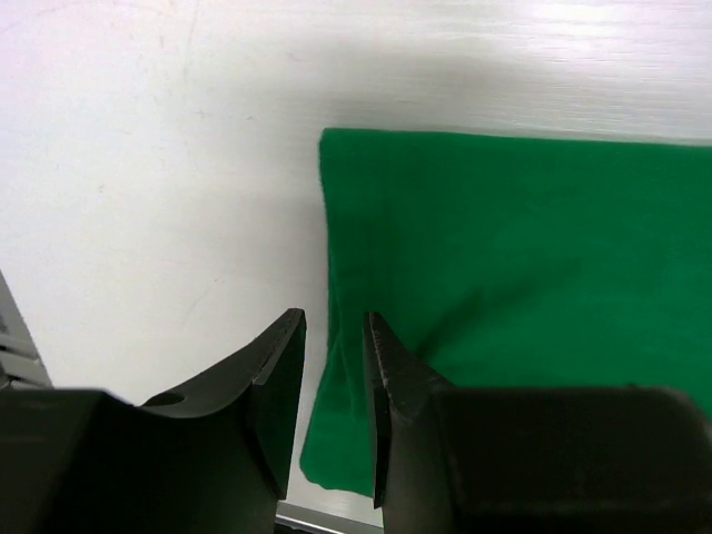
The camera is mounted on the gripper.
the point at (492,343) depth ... 0.168 meters
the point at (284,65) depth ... 0.139 meters
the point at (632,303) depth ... 0.149 meters
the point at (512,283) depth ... 0.154 meters
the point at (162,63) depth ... 0.147 meters
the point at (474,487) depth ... 0.031 meters
